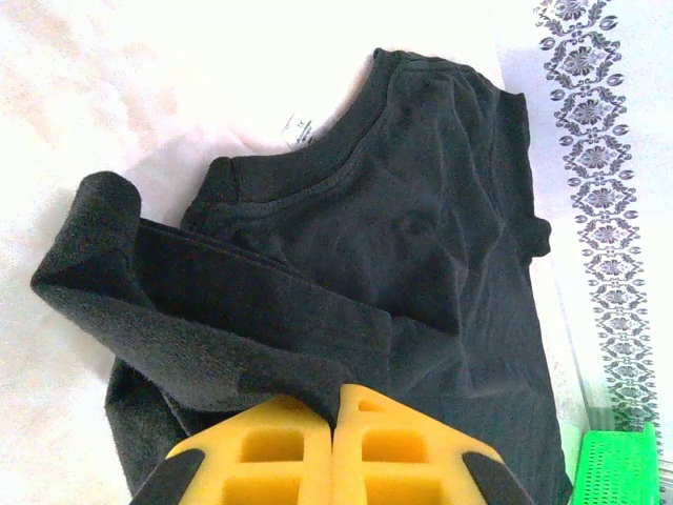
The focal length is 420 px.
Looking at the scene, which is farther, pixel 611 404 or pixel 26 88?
pixel 611 404

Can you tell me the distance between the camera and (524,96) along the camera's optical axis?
0.450 meters

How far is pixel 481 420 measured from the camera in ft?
1.177

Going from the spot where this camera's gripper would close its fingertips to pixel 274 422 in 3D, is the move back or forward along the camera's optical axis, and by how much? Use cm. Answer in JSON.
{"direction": "back", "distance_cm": 2.1}

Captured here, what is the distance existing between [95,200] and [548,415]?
552mm

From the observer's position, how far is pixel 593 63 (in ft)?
1.437

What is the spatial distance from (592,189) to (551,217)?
64 millimetres

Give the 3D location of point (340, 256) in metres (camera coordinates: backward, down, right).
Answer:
(-0.223, 0.000, 0.006)

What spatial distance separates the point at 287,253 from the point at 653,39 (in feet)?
1.477

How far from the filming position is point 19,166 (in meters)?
0.124

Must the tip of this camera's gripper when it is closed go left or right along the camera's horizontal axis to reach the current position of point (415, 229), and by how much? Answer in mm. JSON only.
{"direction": "right", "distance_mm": 57}

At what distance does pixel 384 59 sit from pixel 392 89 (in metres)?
0.021

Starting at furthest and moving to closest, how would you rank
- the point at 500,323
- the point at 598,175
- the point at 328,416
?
the point at 598,175 > the point at 500,323 > the point at 328,416

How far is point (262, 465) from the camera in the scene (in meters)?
0.061

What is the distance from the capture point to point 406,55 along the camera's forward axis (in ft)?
0.931

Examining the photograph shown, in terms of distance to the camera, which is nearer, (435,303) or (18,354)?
(18,354)

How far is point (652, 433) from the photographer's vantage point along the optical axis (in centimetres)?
67.7

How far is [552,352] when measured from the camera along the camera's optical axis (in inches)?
23.11

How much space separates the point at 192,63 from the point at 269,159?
5.0 cm

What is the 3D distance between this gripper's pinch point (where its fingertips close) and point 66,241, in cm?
8.6

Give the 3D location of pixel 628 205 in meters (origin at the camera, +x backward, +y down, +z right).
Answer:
(-0.518, -0.064, 0.378)

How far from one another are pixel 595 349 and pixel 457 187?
54.7cm

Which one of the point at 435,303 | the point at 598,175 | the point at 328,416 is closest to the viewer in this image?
the point at 328,416

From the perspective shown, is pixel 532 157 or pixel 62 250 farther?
pixel 532 157

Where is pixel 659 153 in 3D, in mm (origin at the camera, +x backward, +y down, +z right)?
(-464, -117, 375)

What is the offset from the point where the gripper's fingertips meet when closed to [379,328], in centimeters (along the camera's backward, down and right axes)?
(-13.0, 0.5, 2.6)

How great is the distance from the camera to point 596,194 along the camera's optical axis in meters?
0.527
